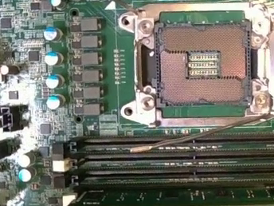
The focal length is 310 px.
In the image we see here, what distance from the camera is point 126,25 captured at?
0.20m

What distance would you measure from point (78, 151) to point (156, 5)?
10.5 centimetres

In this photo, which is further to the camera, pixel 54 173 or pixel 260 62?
pixel 54 173

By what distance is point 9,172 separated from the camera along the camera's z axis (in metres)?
0.22

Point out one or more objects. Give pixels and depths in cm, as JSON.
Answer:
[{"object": "ram", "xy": [123, 197], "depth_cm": 18.8}, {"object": "open CPU socket", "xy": [202, 64], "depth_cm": 19.2}]

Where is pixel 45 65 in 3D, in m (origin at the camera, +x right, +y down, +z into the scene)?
(-0.057, -0.024, 0.207)

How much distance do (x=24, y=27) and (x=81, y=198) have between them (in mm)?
112

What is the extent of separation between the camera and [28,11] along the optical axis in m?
0.21

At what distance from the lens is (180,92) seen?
19.5 cm

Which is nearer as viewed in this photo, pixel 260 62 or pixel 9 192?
pixel 260 62

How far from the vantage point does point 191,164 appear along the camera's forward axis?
0.20m

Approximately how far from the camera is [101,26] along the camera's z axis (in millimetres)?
200

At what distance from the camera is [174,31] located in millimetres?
193

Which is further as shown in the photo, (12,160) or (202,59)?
(12,160)

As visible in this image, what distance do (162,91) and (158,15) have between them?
0.05m

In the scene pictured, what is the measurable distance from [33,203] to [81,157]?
0.05 meters

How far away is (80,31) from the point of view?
202 millimetres

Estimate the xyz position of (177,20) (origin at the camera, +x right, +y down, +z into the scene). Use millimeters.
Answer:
(25, -51, 193)
